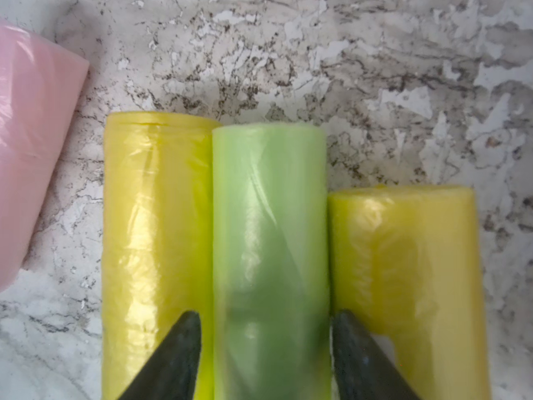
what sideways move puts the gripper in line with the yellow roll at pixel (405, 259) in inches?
1.8 right

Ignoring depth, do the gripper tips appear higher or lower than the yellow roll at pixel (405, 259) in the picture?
Lower

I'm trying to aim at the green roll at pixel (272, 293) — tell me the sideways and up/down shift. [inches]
0.1 right, 0.6 up

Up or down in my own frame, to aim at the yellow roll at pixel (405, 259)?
up

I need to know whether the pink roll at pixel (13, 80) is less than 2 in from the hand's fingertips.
No

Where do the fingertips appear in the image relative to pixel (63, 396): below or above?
Above

